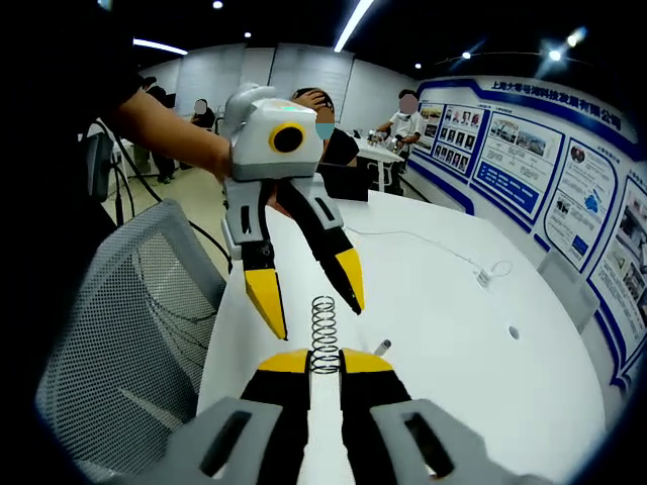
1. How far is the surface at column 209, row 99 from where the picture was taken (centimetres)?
327.4 cm
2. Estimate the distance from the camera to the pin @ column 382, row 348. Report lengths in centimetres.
22.2 cm
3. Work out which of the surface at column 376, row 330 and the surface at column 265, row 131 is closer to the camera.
the surface at column 265, row 131
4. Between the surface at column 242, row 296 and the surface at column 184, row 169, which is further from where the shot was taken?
the surface at column 184, row 169
